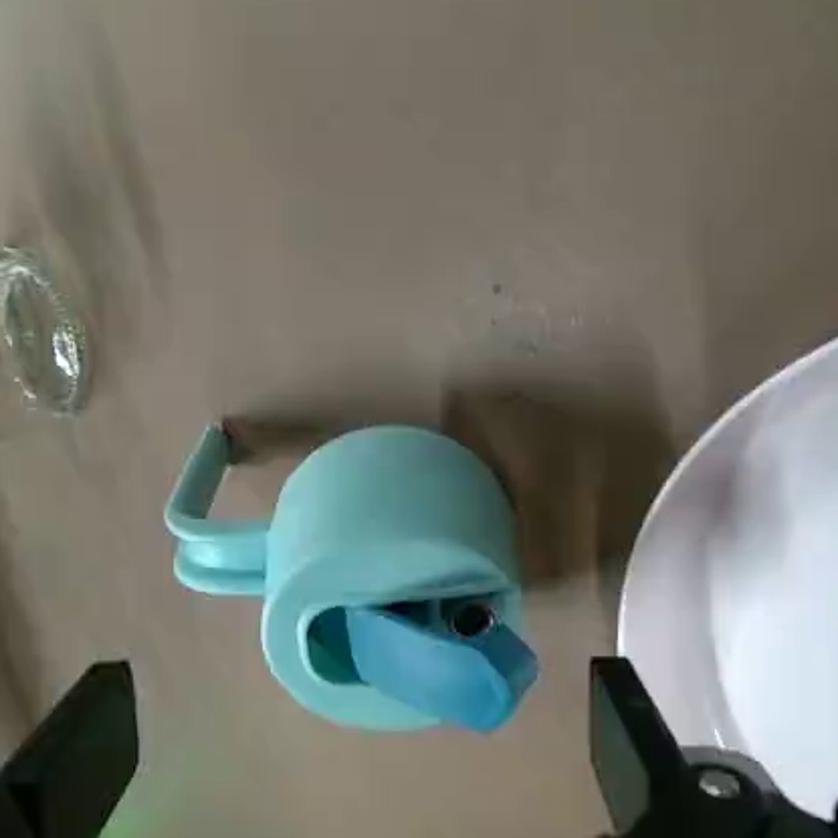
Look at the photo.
**Question:** how to center the jaws on the lid at pixel (378, 570)? left or right, up or down, how much
**Answer:** Right by 0.1 inches, up by 0.6 inches

**Question:** What's the approach distance from the fingertips to the lid at pixel (378, 570)?
**Answer:** 0.4 inches

